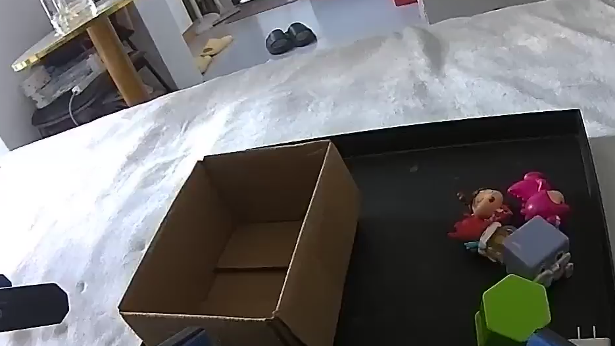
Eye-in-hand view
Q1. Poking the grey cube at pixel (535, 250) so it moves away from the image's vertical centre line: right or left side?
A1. left

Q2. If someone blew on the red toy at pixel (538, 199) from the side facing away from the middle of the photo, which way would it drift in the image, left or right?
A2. left

